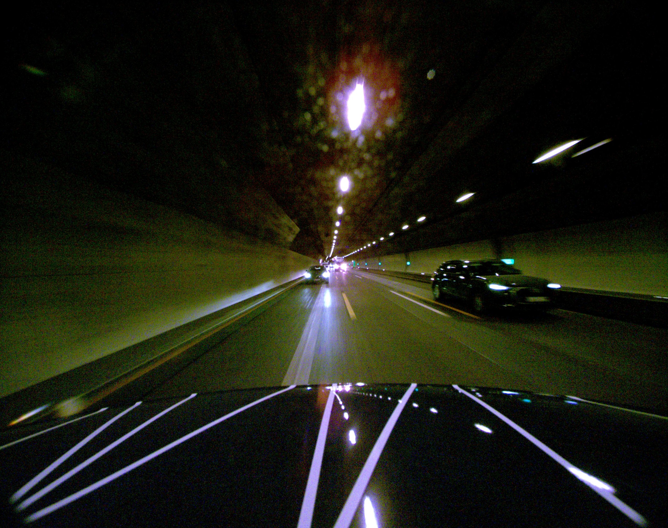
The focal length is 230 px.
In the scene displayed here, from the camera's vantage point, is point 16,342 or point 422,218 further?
point 422,218

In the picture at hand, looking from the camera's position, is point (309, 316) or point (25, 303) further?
point (309, 316)

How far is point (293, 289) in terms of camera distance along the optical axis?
15.8 metres

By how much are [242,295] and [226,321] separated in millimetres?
3452

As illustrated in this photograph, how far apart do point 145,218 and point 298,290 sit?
1060 centimetres

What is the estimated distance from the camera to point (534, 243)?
13382 millimetres

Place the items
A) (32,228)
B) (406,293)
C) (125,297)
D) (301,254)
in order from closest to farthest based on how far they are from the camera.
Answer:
(32,228) < (125,297) < (406,293) < (301,254)

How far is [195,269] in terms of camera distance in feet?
23.6

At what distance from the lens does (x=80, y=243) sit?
390 cm

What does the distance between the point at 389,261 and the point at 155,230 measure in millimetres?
44329

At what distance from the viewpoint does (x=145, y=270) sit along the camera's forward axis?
5253 millimetres

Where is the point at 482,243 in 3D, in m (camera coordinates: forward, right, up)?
(17.79, 11.19, 1.74)

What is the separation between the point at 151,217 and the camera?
5311mm

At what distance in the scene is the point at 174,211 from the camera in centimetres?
593

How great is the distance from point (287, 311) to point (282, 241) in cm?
1061

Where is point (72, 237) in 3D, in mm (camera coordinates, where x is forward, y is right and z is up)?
(3778, -4233, 466)

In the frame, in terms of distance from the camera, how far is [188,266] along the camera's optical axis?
268 inches

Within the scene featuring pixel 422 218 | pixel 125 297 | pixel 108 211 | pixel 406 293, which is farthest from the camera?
pixel 422 218

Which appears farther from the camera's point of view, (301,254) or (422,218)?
(301,254)

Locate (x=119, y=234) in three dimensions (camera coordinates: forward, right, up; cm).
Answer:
(460, -422, 62)

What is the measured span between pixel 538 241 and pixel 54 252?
60.1 ft

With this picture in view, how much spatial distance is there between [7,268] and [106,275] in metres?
1.32

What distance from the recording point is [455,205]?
1452 cm
